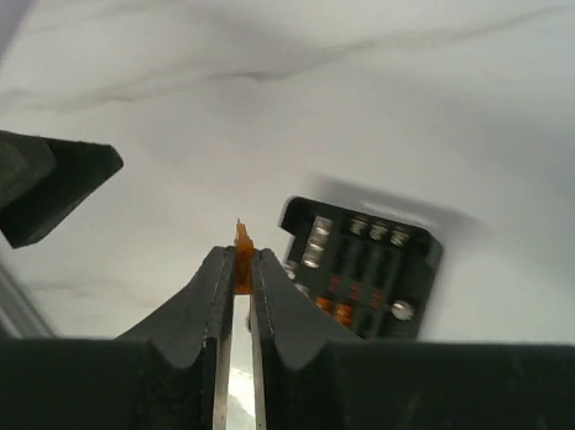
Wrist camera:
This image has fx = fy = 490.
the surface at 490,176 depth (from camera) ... 0.274 m
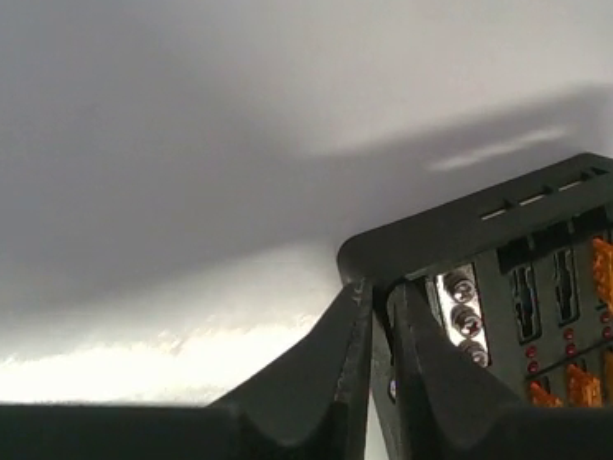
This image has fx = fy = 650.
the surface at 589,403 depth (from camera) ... 0.171 m
